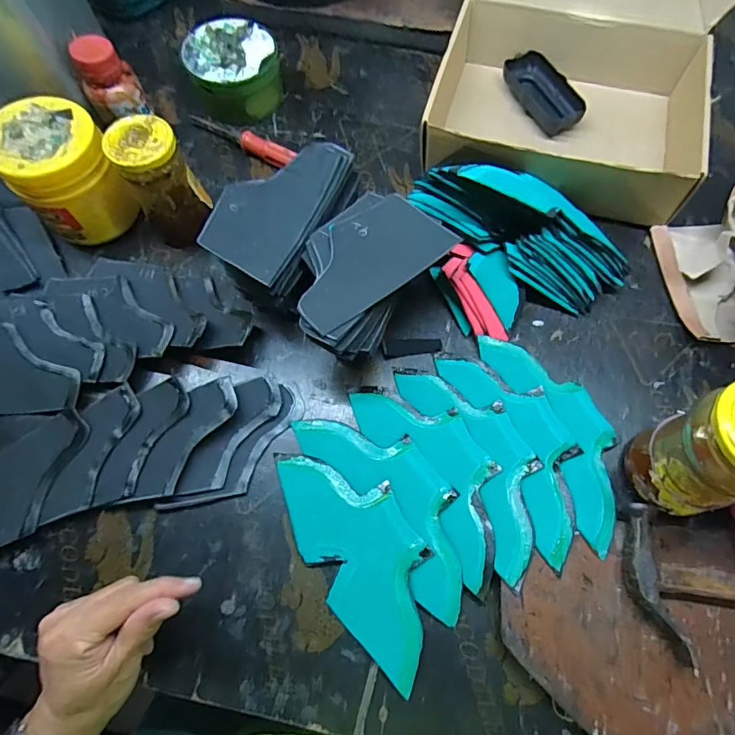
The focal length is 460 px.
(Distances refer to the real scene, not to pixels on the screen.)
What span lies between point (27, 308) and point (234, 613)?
34.6cm

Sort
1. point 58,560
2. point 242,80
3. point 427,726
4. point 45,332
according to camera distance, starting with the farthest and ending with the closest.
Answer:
1. point 242,80
2. point 45,332
3. point 58,560
4. point 427,726

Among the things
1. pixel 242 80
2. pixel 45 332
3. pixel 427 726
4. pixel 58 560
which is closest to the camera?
pixel 427 726

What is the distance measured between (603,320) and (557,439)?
14.7cm

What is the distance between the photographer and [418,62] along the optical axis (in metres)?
0.602

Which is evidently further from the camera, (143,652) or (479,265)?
(479,265)

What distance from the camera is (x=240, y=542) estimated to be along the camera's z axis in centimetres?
38.2

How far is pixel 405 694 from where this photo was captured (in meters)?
0.323

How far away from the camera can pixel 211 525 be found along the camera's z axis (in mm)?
389

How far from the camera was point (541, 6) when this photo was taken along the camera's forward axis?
524 mm

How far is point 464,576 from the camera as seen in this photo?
1.132 ft

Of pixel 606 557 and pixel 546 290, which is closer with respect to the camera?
pixel 606 557

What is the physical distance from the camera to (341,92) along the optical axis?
0.586 m

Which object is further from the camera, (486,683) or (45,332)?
(45,332)

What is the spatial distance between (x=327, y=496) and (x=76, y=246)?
369 mm

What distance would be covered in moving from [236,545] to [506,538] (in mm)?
224

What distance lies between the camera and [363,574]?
14.02 inches

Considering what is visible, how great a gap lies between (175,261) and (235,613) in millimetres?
347

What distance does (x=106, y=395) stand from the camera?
0.431m

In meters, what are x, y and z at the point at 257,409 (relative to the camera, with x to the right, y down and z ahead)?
(-0.097, 0.040, 0.420)

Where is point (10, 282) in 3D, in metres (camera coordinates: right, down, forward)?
(-0.342, -0.078, 0.482)

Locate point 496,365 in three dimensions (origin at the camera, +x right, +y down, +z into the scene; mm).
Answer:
(123, 0, 422)

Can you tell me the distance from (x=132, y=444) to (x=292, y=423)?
0.137 metres
